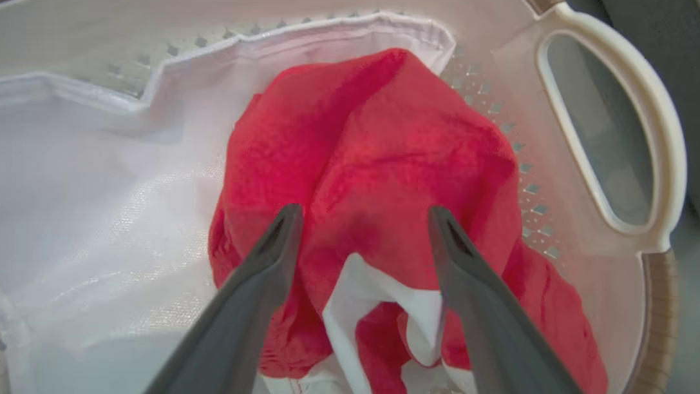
The camera is separated from pixel column 64, row 125 by 12.6 centimetres.
Between the white liner at column 105, row 188 and pixel column 100, row 28, the one that lies farther from the camera is the white liner at column 105, row 188.
The distance from the camera to pixel column 502, row 306 is 7.0 centimetres.
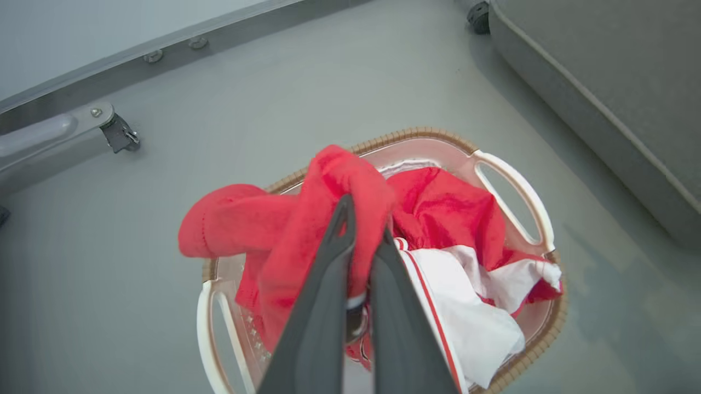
The camera is separated from the basket at column 512, row 183 by 24.7 centimetres.
Between the frame caster at column 118, row 134 and pixel column 399, row 42, the one that lies farther from the camera is pixel column 399, row 42.
The distance from the camera to pixel column 282, row 143 is 45.5 centimetres.
